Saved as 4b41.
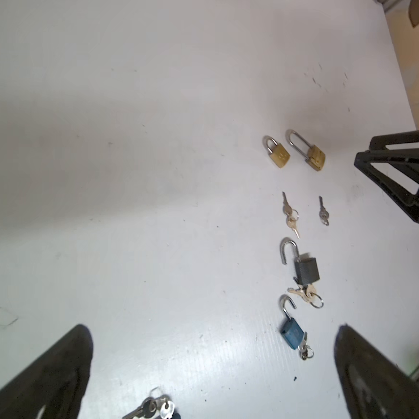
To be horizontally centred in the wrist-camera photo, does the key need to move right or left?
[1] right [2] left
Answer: [2]
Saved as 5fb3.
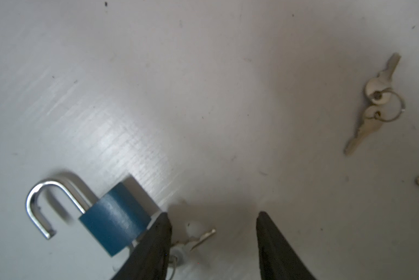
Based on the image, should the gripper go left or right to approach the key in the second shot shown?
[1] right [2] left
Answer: [1]
